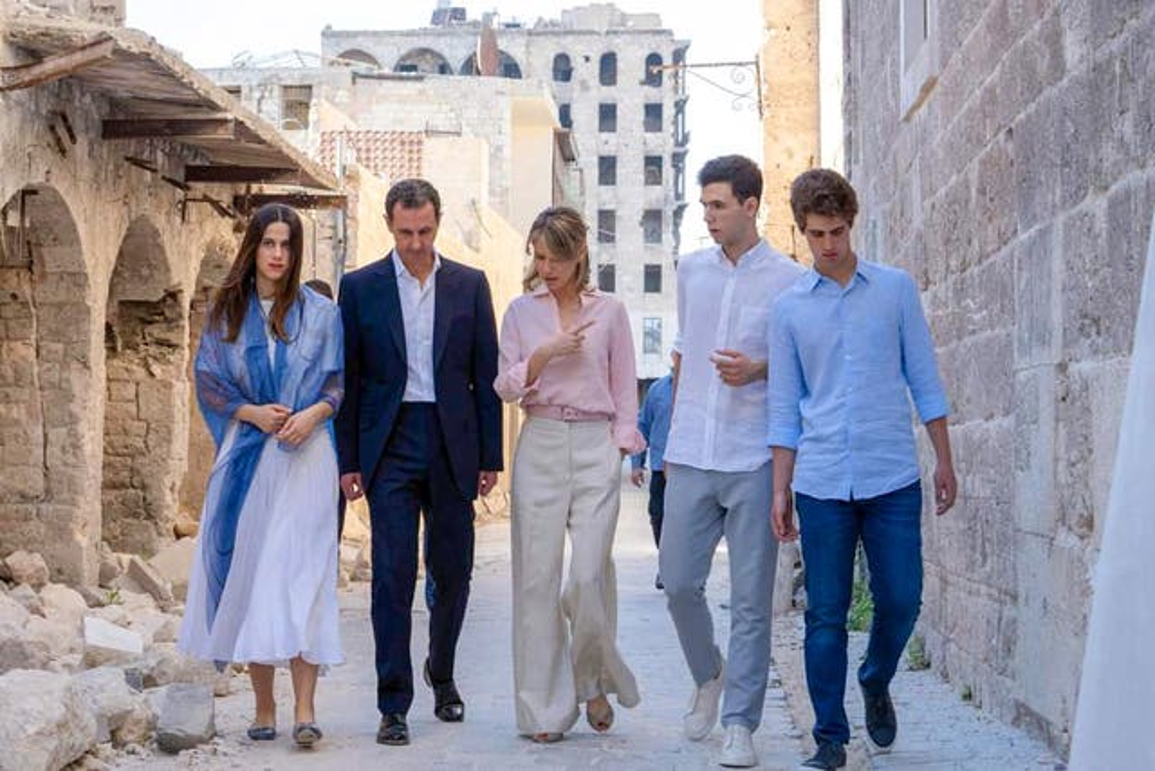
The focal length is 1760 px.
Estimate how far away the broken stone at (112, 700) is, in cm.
593.8
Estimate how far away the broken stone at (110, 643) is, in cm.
817.2
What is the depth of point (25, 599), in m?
10.56
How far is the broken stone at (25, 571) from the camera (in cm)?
1151.6
